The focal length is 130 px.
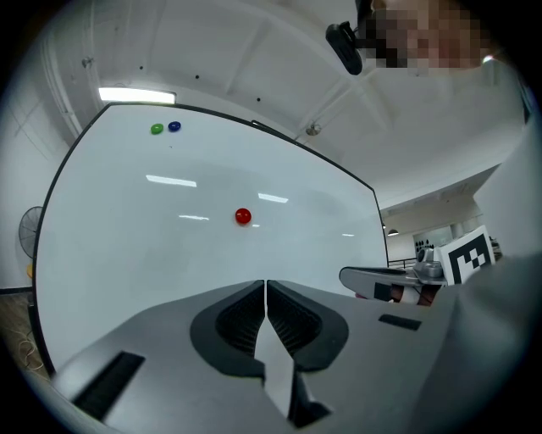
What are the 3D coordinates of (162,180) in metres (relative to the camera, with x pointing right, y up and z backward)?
(-0.189, 0.064, -0.179)

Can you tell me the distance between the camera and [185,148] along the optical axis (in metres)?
0.21

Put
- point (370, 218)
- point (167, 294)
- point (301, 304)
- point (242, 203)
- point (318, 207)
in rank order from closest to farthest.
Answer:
point (301, 304) → point (167, 294) → point (242, 203) → point (318, 207) → point (370, 218)

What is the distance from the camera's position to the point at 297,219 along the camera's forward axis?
0.943 feet

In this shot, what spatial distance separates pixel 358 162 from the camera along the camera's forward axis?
7.811 ft

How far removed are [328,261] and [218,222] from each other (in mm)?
271

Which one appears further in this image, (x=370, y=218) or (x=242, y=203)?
(x=370, y=218)

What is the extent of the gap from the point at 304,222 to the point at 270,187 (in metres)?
0.11

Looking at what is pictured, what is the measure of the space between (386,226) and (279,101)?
4981 mm

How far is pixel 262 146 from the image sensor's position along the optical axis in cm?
30.4

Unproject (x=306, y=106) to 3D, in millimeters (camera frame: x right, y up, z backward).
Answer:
(613, 1909, -1745)

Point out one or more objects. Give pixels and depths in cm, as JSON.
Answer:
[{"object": "red magnet", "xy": [243, 217], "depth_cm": 22.5}, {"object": "blue magnet", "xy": [174, 127], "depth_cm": 20.7}]

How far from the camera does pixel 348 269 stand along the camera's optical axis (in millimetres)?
156

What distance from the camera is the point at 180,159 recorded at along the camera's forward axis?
0.668 ft

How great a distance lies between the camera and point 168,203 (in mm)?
177

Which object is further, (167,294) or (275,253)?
(275,253)

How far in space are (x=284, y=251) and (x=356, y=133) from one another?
3.00m

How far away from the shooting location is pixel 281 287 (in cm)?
8.9
